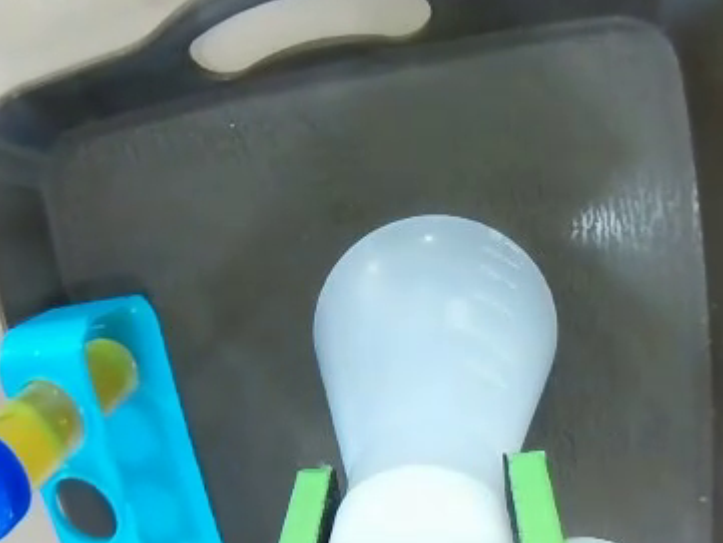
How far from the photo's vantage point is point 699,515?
0.264 m

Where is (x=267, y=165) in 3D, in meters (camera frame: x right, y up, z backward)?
(-0.034, 0.039, -0.264)

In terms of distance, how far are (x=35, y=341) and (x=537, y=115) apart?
0.193 meters

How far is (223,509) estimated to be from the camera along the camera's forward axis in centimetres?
30.0

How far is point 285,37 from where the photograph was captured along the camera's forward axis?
0.251 meters

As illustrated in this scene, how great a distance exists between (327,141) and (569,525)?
7.05 inches

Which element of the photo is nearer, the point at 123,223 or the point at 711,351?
the point at 711,351

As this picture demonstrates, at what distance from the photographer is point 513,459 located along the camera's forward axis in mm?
139

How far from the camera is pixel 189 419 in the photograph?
0.961 ft

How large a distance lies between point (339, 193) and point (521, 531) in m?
0.165

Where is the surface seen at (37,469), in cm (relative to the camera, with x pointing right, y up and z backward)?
(-10.1, -6.1, -20.5)

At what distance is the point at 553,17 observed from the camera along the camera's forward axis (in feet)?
0.762

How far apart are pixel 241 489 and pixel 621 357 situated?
16.4 centimetres

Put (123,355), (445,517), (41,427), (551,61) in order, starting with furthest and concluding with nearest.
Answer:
(123,355), (551,61), (41,427), (445,517)

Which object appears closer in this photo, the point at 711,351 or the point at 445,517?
the point at 445,517

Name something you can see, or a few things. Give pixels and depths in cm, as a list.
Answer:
- flask (435, 341): 18.7 cm
- blue rack (105, 461): 23.9 cm

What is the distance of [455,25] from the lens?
0.238m

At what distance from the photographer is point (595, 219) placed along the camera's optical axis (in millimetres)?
247
